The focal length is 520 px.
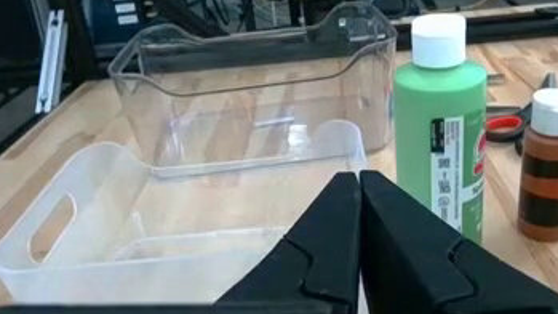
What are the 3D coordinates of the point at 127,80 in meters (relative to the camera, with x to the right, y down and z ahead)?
(-0.124, -0.063, 0.435)

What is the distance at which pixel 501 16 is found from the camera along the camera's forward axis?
0.75 m

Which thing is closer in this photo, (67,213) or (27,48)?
(67,213)

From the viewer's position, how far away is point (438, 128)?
0.833 ft

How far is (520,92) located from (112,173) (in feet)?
1.39

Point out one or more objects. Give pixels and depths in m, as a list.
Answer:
- green bottle (438, 128): 0.254 m

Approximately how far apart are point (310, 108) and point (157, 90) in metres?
0.13

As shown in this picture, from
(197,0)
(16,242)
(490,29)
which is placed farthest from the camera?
(197,0)

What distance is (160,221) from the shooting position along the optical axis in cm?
43.0

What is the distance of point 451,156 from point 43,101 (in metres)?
0.59

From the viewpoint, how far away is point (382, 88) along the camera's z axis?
451mm

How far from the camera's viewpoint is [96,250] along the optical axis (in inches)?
15.14

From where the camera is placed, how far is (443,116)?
0.822ft

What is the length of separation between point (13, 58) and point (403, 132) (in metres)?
0.82

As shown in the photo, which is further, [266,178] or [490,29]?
[490,29]

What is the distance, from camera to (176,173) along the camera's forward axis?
1.593 ft

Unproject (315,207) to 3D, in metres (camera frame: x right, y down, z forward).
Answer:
(0.006, 0.008, 0.087)

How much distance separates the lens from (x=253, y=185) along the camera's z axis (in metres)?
0.46
